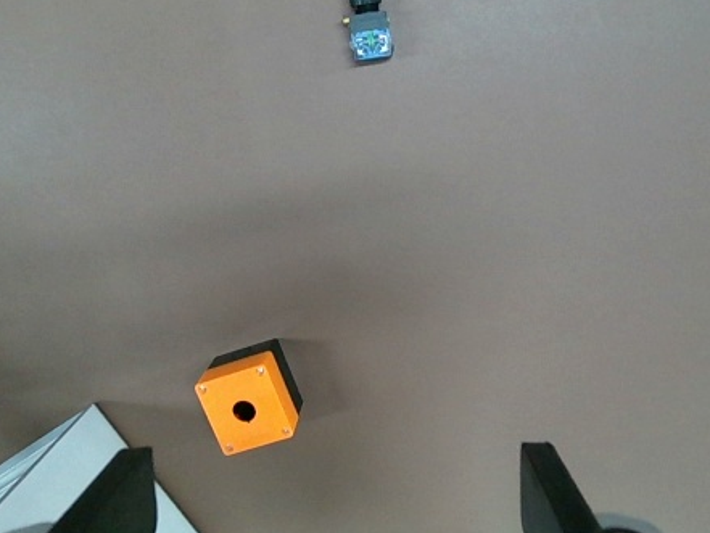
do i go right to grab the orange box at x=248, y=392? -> No.
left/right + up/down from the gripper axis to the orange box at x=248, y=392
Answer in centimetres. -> In the gripper's frame, pointing the fingers straight at the orange box at x=248, y=392 calls for a shift of 10.5 cm to the left and 13.6 cm down.
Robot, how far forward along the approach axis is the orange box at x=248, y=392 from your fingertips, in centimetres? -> For the fingertips to be even with the orange box at x=248, y=392, the arm must advance 39.4 cm.
